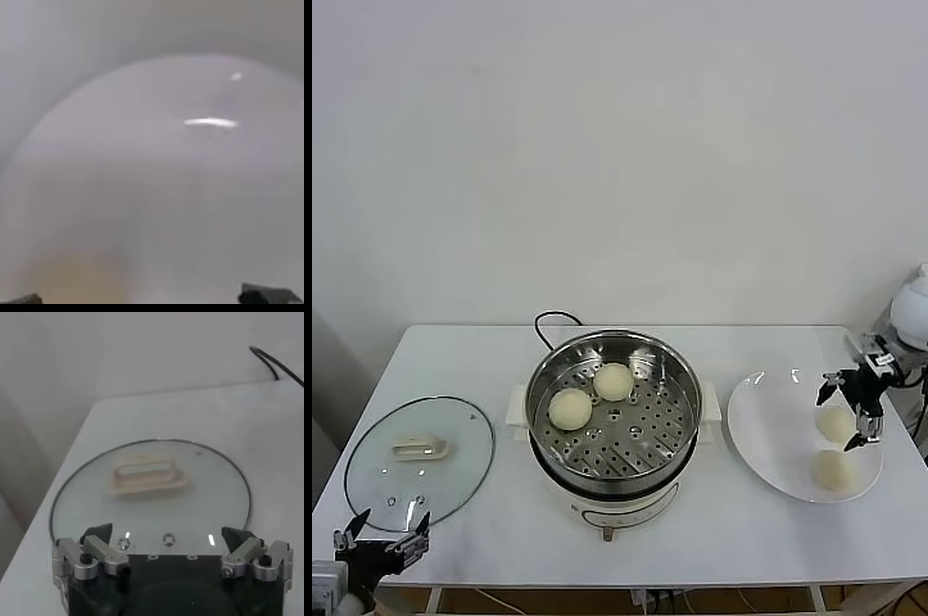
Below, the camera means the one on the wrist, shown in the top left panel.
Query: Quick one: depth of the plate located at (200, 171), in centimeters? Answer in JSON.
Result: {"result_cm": 37}
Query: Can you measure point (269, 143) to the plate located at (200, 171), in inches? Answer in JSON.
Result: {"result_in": 2}
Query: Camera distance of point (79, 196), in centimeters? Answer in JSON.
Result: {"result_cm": 36}
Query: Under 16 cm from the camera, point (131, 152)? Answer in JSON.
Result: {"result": false}
